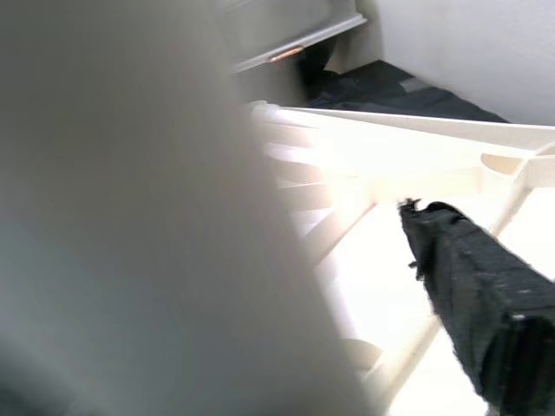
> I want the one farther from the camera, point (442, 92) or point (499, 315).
Point (442, 92)
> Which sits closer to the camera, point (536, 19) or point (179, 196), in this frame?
Point (179, 196)
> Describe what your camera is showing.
A blurry grey shape fills the left side, next to a brightly lit white structure with raised dividers, with a rough black object at the lower right and dark material against a pale wall at the top.
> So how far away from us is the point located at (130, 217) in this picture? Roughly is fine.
Around 0.05 metres
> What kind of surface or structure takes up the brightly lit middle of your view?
A white, divided surface
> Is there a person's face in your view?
No, there is no face in view.
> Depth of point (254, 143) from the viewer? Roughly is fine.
Around 0.05 metres
